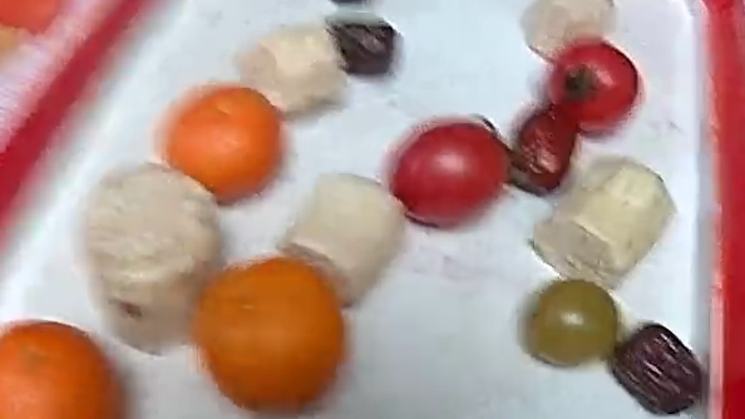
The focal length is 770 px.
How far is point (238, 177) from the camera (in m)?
0.196
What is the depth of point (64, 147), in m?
0.200
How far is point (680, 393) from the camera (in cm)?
19.8
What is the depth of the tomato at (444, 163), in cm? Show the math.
True span ~ 2.8 cm
Edges: (419, 129), (481, 212)
Span in the image = sqrt((481 - 419)**2 + (212 - 129)**2) = 104 px
Depth = focal length * true span / span in the image = 770 * 2.8 / 104 = 20.7 cm
